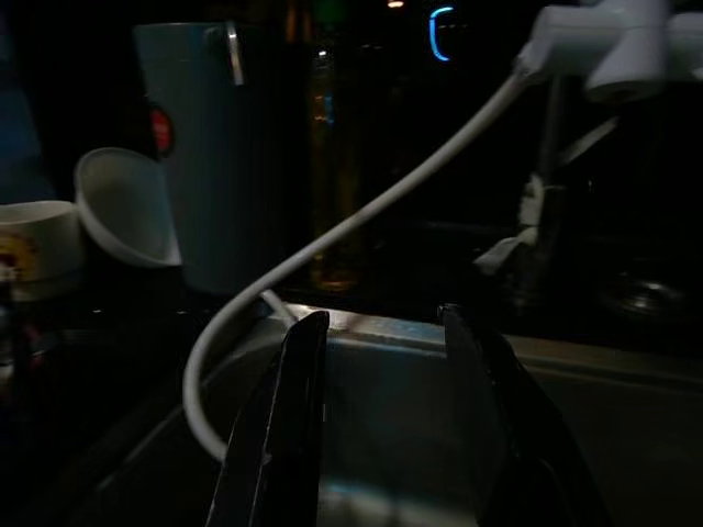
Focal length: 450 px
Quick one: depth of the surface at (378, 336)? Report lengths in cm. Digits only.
41.6
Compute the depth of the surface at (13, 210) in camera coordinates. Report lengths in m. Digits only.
0.433
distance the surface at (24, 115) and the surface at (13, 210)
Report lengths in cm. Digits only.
14.3
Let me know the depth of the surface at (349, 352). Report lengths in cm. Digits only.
41.9
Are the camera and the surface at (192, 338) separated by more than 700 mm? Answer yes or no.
No.
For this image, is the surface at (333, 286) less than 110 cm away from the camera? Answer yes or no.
Yes.
